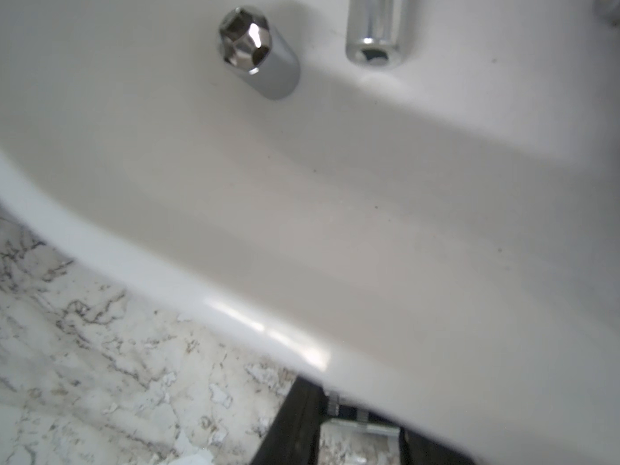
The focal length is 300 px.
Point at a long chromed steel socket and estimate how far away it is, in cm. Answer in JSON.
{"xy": [257, 53], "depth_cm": 8.0}
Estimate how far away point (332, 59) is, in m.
0.09
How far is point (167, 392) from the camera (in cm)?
11.4
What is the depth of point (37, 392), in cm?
12.4
